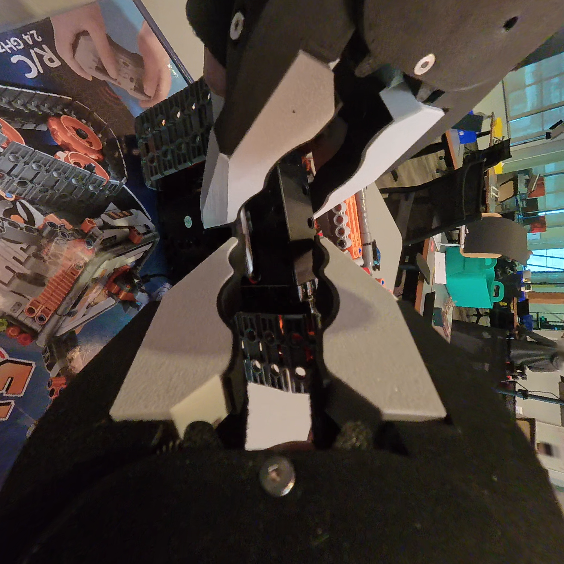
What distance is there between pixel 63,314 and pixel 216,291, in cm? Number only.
11.6

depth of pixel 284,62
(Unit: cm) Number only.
7.5

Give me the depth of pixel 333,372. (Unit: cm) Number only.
7.2

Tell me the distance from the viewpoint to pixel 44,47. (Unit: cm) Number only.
15.4

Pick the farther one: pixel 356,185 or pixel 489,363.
pixel 489,363

